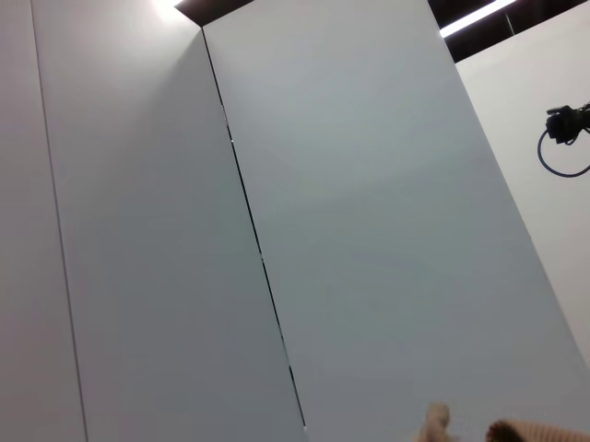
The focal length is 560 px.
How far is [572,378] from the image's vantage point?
2.514ft

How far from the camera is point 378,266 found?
0.890 metres

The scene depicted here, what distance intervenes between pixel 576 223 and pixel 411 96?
1.333 m

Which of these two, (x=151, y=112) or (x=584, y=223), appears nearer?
(x=151, y=112)

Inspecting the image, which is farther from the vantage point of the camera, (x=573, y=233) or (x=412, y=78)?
(x=573, y=233)

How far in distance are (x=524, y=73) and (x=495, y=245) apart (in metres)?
1.564

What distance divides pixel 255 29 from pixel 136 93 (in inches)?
12.47

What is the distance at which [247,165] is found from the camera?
3.322 feet

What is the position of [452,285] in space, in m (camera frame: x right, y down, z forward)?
(0.244, 0.094, 0.842)

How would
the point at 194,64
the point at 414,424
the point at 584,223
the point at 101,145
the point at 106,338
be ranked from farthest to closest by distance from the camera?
1. the point at 584,223
2. the point at 194,64
3. the point at 414,424
4. the point at 101,145
5. the point at 106,338

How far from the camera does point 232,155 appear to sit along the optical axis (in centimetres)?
102.4

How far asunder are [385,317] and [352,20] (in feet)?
1.651

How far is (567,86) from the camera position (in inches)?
81.06

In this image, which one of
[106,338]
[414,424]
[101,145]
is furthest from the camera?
[414,424]

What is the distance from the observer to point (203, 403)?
70.6 centimetres

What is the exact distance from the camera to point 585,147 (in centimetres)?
199.2

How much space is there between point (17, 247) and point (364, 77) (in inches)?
24.15

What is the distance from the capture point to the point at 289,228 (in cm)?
96.2

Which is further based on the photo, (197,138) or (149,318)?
(197,138)

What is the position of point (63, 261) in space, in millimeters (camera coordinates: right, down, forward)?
(-237, 40, 596)

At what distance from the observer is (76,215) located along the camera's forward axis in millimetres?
637

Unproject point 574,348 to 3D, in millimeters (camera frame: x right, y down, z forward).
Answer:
(391, 171, 775)

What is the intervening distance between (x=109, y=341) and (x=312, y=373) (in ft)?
1.284
